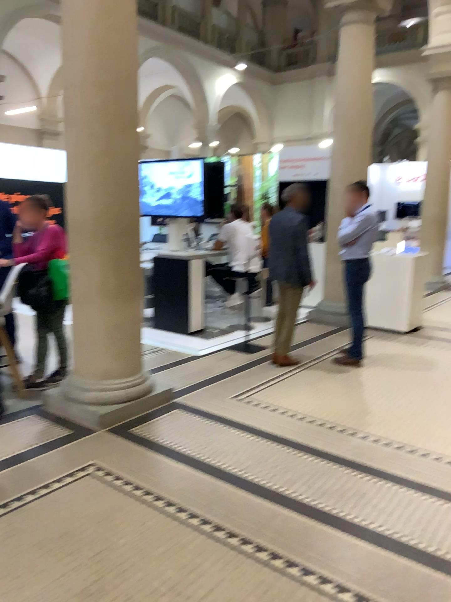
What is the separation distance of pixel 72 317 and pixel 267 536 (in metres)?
2.15

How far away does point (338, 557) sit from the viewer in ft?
7.35

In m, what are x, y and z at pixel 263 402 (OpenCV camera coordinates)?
(0.30, 0.83, 4.06)

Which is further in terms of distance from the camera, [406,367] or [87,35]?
[406,367]

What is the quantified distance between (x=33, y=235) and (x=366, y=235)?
10.0 feet

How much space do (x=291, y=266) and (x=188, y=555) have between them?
2990 mm

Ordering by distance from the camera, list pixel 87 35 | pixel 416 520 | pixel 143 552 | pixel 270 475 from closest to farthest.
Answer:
pixel 143 552 → pixel 416 520 → pixel 270 475 → pixel 87 35

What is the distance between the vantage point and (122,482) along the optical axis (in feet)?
9.18

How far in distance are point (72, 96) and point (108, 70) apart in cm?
29

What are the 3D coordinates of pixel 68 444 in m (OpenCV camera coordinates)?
(-1.02, 0.94, 3.24)

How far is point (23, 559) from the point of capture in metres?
2.18

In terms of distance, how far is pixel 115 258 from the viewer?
3.59 meters

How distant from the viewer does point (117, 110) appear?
342 cm

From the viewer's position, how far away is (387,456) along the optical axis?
3180 millimetres

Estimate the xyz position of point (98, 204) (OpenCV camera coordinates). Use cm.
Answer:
(-88, -65, 345)

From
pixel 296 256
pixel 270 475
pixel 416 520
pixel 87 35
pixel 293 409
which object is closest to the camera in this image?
pixel 416 520

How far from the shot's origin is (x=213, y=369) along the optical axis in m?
4.82

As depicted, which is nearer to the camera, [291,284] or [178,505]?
[178,505]

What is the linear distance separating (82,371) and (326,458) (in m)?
1.81

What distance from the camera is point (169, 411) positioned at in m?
3.82

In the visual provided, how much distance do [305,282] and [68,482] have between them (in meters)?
2.84

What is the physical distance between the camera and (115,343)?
12.1 feet

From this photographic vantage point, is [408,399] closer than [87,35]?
No
